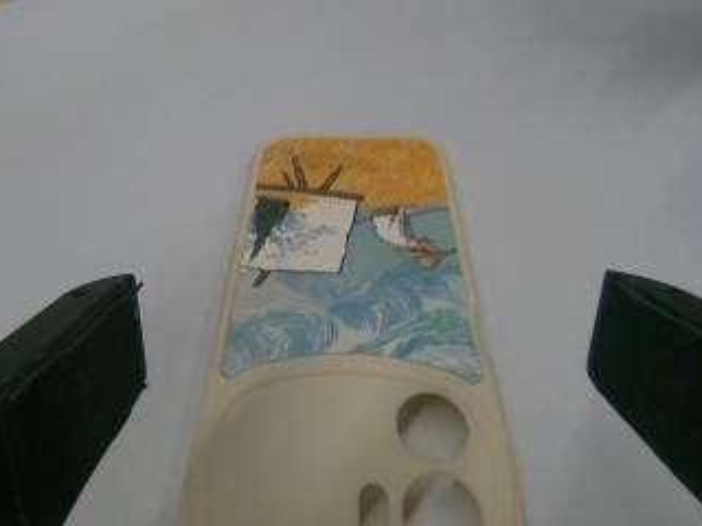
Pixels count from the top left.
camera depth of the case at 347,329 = 14.5 cm
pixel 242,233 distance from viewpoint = 17.2 cm
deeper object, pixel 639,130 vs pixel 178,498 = Pixel 639,130
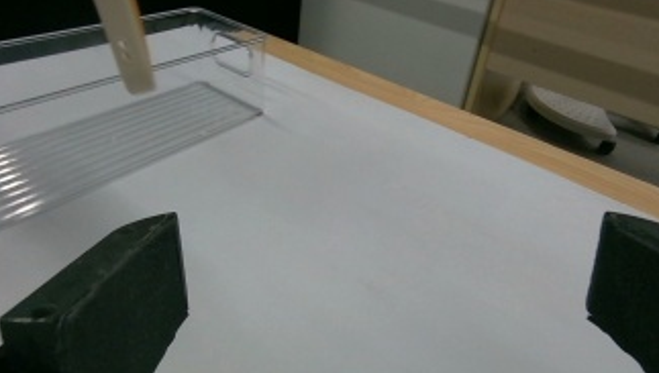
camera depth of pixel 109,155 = 34.6 cm
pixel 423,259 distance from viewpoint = 28.4 cm
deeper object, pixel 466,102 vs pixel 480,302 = Pixel 466,102
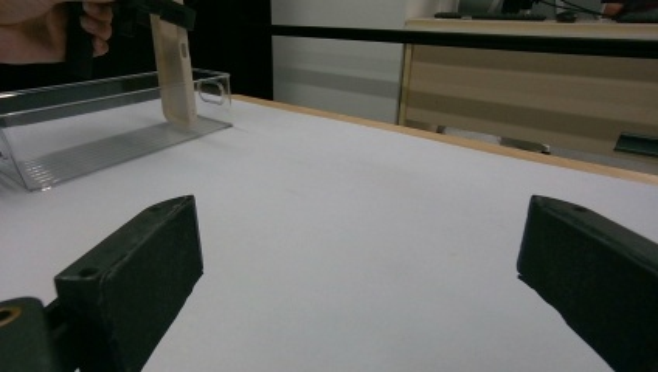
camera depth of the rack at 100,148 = 35.7 cm
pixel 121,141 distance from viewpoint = 37.4 cm
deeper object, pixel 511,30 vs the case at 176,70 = Pixel 511,30
